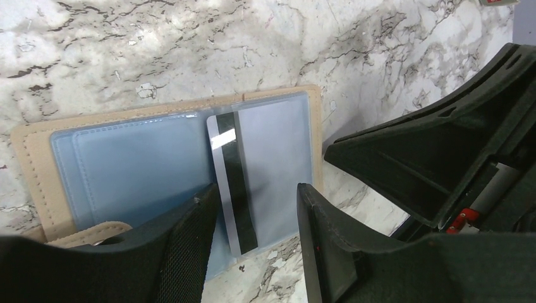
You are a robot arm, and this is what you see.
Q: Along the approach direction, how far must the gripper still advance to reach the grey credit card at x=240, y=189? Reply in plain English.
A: Around 0.6cm forward.
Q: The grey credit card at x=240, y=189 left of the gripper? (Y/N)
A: Y
